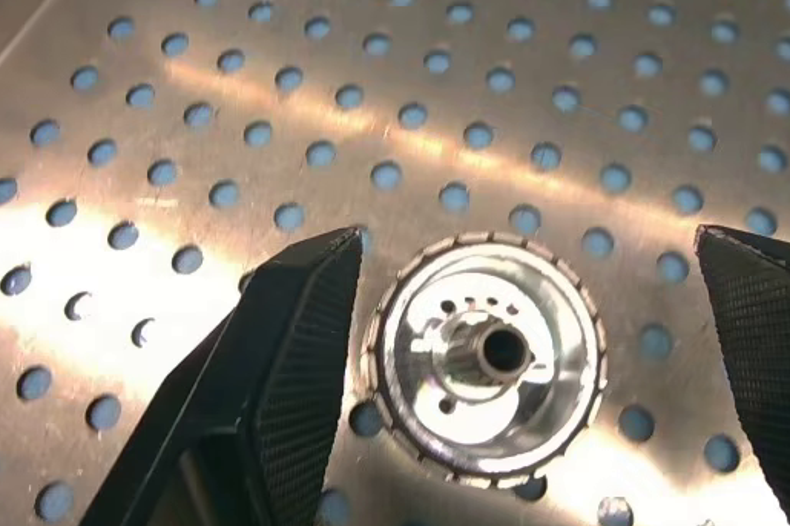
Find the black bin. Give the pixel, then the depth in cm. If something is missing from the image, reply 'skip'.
skip
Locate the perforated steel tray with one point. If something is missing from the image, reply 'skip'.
<589, 40>
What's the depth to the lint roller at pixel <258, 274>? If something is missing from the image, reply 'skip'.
skip
